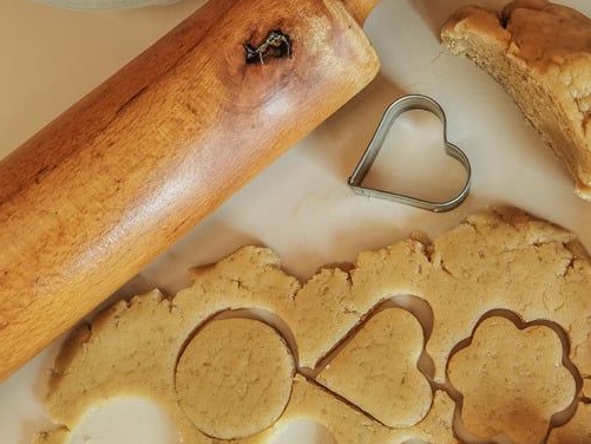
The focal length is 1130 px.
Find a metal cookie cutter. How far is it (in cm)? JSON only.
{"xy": [379, 144], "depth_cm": 45.2}
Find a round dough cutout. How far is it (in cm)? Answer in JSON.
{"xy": [235, 377], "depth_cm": 44.1}
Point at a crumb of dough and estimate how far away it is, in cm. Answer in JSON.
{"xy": [583, 89], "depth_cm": 41.0}
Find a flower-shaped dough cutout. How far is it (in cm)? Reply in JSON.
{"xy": [511, 384], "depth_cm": 43.3}
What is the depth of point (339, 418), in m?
0.437
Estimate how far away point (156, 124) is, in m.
0.401
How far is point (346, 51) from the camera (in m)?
0.413
